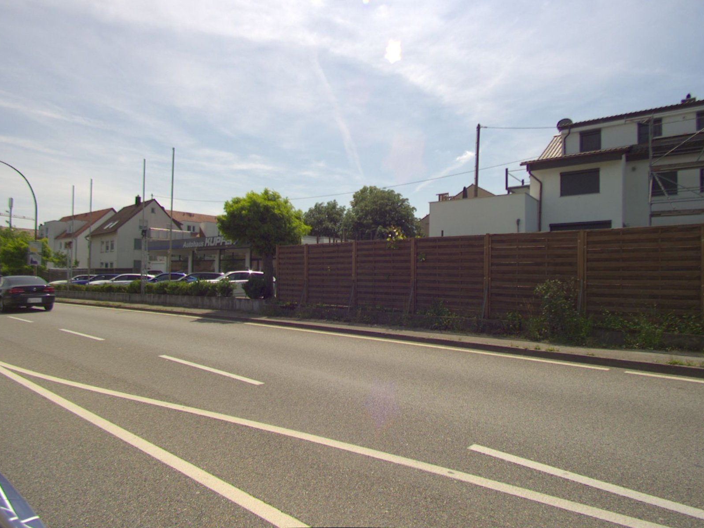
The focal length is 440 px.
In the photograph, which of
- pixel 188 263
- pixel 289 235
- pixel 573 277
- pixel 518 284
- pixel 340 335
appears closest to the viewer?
pixel 573 277

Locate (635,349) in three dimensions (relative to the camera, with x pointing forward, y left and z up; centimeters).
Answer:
(744, -473, -138)

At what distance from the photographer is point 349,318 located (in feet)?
38.4

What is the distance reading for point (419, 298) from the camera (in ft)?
35.3

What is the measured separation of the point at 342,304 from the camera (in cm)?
1230

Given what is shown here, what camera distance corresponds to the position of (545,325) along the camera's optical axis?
341 inches

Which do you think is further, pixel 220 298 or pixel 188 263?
pixel 188 263

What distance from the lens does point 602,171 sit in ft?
68.8

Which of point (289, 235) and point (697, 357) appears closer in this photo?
point (697, 357)

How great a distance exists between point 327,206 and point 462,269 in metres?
52.6

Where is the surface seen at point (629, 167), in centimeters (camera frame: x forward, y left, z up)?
(2208, -1377, 465)

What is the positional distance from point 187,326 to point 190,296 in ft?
19.8

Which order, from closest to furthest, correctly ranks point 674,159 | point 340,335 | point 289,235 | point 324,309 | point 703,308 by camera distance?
point 703,308 < point 340,335 < point 324,309 < point 289,235 < point 674,159

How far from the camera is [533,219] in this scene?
71.6 feet

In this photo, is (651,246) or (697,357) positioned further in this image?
(651,246)

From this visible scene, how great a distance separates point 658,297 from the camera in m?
7.80

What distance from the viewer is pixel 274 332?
35.6 ft

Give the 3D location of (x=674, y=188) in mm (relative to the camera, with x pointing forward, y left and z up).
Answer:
(21122, -15248, 3465)

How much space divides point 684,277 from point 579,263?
162 cm

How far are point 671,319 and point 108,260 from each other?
6320 centimetres

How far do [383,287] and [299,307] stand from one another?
2901 mm

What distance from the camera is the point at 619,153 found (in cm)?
2001

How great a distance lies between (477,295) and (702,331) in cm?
390
